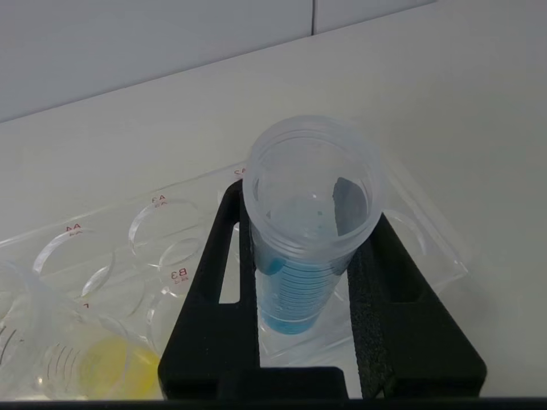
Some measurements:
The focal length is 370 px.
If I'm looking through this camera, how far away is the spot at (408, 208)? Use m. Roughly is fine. 0.24 m
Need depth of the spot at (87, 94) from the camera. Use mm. 308 mm
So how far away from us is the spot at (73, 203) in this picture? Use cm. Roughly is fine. 25 cm
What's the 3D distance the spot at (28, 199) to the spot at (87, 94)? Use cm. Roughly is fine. 11 cm
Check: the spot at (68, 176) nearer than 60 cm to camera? Yes
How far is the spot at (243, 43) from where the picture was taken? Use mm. 329 mm
